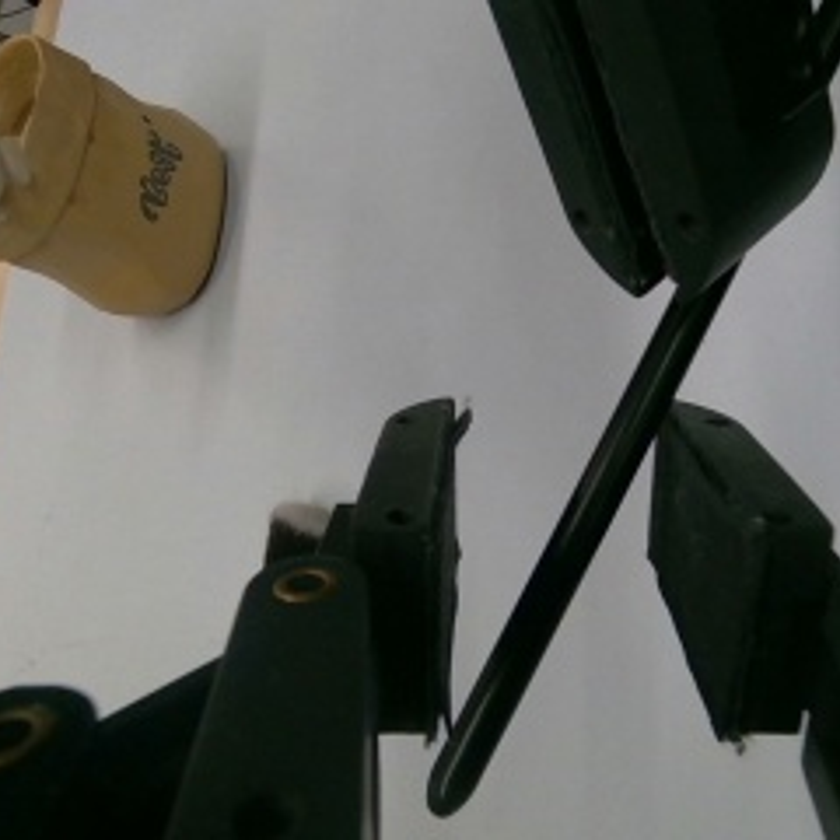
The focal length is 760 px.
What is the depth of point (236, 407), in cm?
27.7
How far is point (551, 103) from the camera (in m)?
0.086
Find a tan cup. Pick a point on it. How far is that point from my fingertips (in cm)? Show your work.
Where the fingertips would meet: at (541, 469), depth ≈ 11.4 cm
Tan cup: at (106, 222), depth ≈ 26.7 cm
Ahead = object depth - fingertip depth = 26.7 - 11.4 = 15.3 cm
Right of the fingertips ≈ -14.0 cm
Down from the fingertips ≈ -7.7 cm
Distance = sqrt(ahead^2 + right^2 + down^2) = sqrt(15.3^2 + (-14.0)^2 + (-7.7)^2) = 22.1 cm
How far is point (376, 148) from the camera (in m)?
0.261
